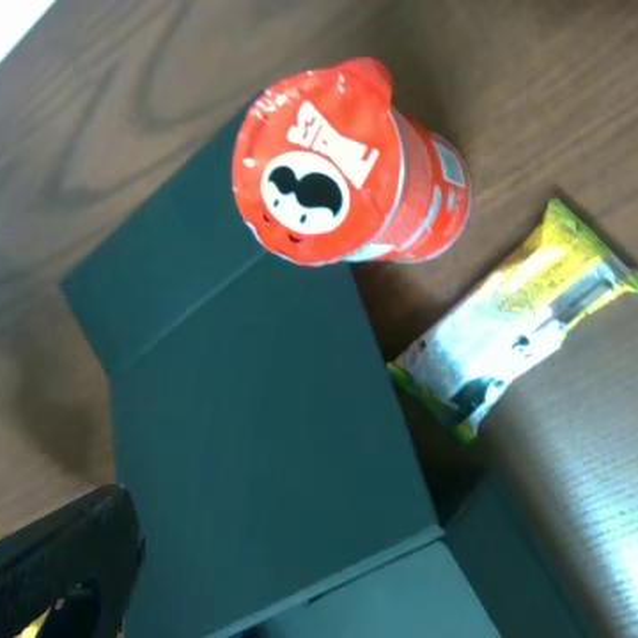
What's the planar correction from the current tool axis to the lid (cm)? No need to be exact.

3 cm to the left and 4 cm up.

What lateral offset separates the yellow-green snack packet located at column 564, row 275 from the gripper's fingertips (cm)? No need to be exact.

That's 7 cm to the right.

